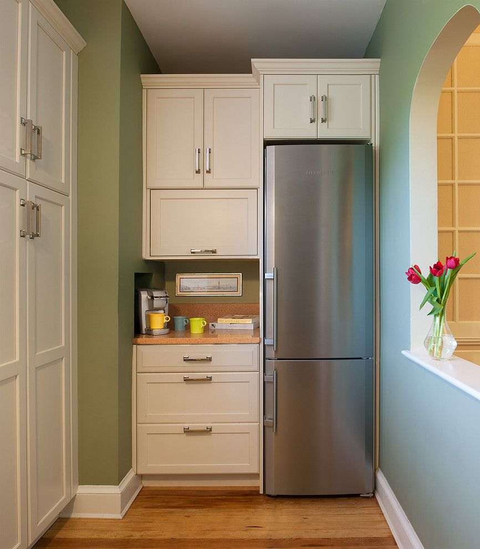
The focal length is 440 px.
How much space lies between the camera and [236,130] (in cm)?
275

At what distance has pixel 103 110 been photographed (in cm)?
231

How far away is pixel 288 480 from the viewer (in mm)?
2473

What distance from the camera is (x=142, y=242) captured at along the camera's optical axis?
275 cm

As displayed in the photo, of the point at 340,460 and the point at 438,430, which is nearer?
the point at 438,430

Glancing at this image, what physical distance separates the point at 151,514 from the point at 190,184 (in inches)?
74.8

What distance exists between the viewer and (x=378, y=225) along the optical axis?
99.3 inches

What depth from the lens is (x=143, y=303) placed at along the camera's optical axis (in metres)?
2.70

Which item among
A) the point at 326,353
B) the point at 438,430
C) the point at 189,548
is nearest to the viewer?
the point at 438,430

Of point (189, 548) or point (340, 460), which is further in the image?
point (340, 460)

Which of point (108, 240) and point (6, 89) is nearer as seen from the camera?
point (6, 89)

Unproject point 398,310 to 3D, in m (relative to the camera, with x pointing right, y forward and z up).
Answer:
(0.78, 2.15, -0.18)

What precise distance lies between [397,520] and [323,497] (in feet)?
1.67

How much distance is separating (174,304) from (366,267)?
1454 mm

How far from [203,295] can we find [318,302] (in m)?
1.07

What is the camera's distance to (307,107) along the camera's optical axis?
259 centimetres

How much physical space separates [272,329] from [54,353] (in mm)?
1139

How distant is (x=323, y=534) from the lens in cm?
216

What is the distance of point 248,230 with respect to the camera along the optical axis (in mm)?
2770

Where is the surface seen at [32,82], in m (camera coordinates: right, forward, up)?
(-0.88, 1.85, 0.81)

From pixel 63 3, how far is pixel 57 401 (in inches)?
81.0

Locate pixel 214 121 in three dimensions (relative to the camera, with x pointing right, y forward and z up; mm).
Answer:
(-162, 2756, 964)

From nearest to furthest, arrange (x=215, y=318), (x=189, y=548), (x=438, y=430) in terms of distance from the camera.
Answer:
(x=438, y=430), (x=189, y=548), (x=215, y=318)
